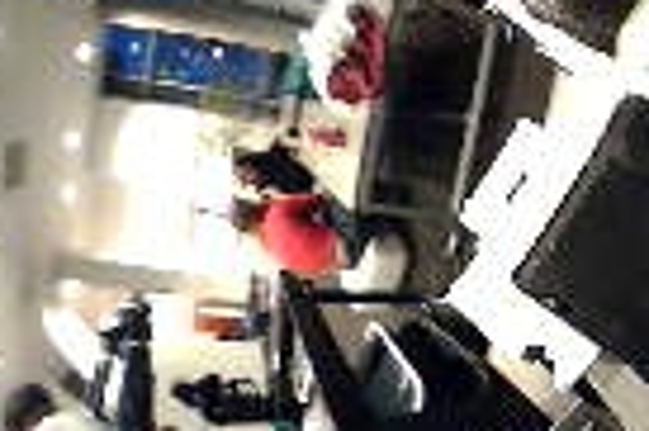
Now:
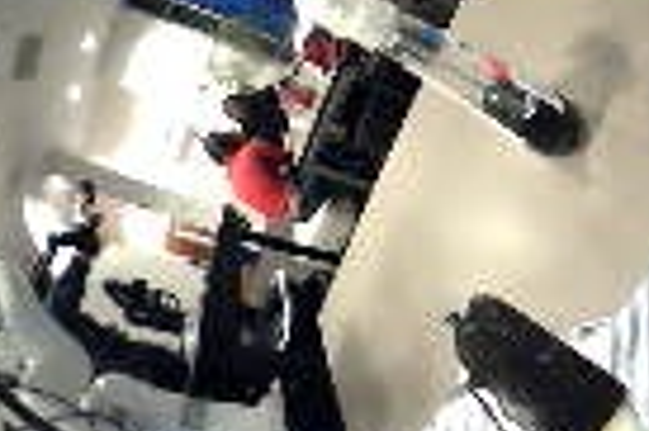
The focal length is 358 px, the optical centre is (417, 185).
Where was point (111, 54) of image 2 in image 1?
[97, 146]
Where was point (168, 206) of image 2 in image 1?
[189, 286]
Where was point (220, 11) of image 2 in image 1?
[195, 82]
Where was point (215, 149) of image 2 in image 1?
[244, 216]
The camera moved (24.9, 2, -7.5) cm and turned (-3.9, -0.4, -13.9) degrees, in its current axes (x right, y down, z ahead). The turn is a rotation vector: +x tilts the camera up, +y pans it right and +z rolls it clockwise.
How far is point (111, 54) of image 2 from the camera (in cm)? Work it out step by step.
Match in image 1: (97, 146)
Lens distortion: too large to triangulate
Estimated depth ≈ 482.9 cm
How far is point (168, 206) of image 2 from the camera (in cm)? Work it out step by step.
Match in image 1: (189, 286)
Lens distortion: too large to triangulate
Estimated depth ≈ 527.5 cm
